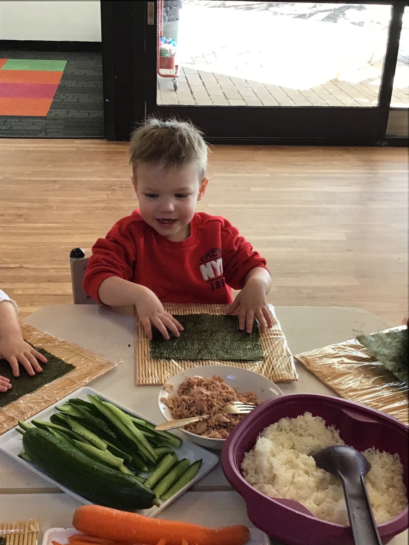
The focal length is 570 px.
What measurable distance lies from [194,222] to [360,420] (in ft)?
2.63

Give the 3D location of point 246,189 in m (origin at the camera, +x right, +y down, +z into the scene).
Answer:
(0.26, -0.51, 3.51)

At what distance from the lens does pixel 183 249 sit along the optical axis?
1.39 m

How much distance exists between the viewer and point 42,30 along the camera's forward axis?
20.7 feet

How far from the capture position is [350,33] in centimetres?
406

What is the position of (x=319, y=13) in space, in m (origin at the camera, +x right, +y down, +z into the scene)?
(0.80, -1.80, 3.96)

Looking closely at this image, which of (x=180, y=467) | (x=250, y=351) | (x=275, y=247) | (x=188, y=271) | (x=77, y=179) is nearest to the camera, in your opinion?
(x=180, y=467)

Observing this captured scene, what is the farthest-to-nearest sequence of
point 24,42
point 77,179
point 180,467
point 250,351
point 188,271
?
1. point 24,42
2. point 77,179
3. point 188,271
4. point 250,351
5. point 180,467

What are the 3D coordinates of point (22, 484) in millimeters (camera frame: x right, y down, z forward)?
(-237, 276, 742)

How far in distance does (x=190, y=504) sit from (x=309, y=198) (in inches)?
112

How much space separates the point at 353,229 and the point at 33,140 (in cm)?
238

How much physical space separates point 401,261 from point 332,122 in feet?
12.6

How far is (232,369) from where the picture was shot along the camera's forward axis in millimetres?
928

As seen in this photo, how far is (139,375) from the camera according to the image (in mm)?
967

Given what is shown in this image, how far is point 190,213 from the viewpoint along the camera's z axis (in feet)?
4.29

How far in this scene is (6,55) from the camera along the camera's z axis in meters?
6.14

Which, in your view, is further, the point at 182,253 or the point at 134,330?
the point at 182,253

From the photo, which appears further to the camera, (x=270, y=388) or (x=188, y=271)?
(x=188, y=271)

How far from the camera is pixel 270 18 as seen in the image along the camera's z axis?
397cm

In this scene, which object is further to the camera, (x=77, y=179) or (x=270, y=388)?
(x=77, y=179)

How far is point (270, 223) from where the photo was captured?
3107mm

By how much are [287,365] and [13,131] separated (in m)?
3.77

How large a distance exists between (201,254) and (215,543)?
823 mm
